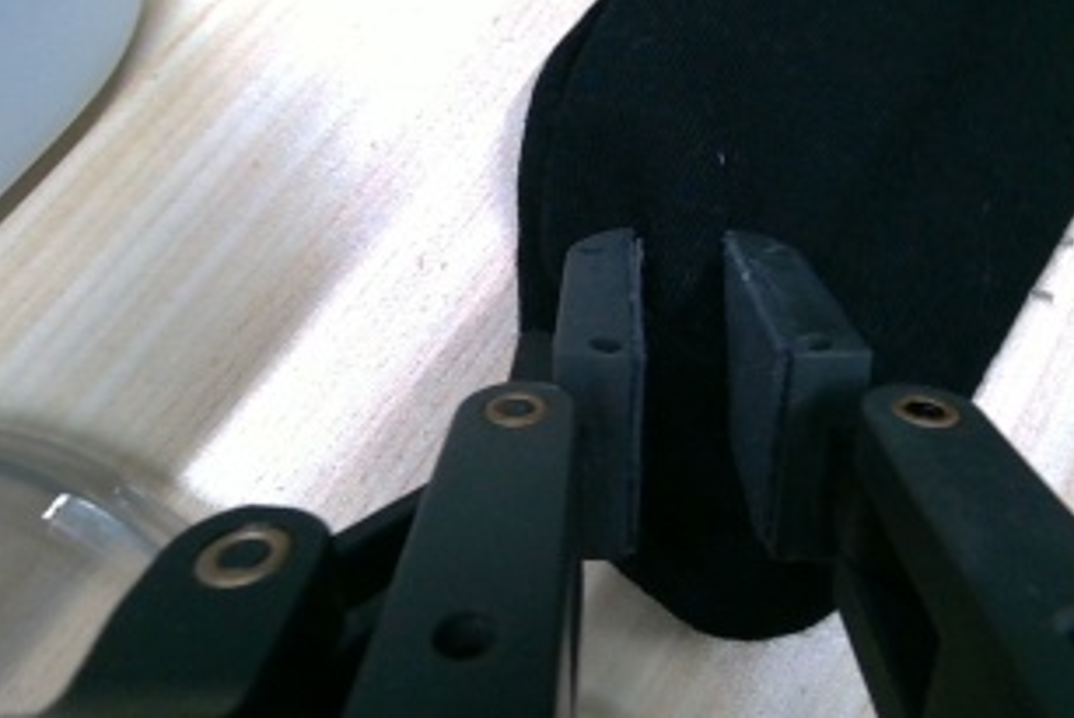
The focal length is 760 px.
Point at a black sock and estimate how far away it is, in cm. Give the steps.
Pixel: (844, 82)
Edges: (597, 4), (1033, 278)
Size in the image = √((1033 − 597)² + (278 − 4)²) = 515 px
Real size ≈ 8.0 cm
Distance from the camera = focal length × real size / size in the image = 760 × 8.0 / 515 = 11.8 cm
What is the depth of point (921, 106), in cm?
12.0
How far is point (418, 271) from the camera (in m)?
0.116
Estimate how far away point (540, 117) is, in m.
0.112
